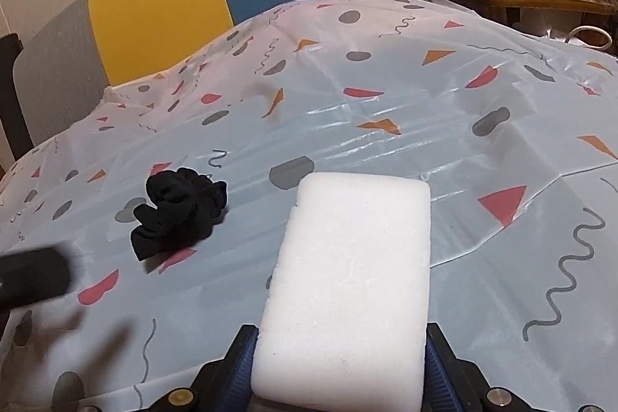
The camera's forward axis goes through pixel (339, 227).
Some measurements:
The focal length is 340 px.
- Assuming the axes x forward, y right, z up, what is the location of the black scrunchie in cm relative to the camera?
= (16.9, -8.0, 2.1)
